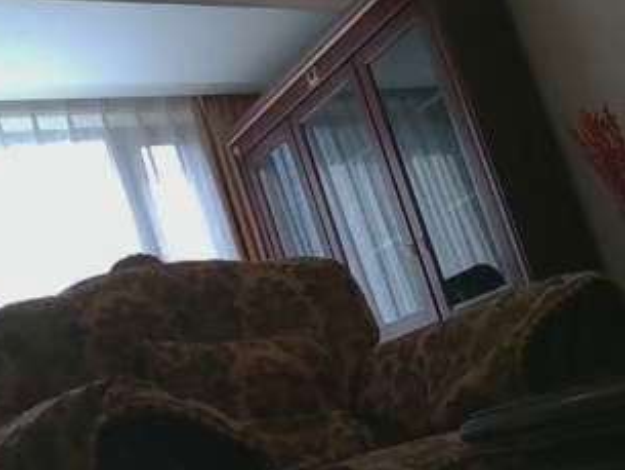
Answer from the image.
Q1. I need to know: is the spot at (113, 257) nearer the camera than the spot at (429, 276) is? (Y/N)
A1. N

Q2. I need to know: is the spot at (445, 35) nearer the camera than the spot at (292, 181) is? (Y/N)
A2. Y

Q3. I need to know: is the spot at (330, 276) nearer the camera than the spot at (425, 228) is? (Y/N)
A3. Y

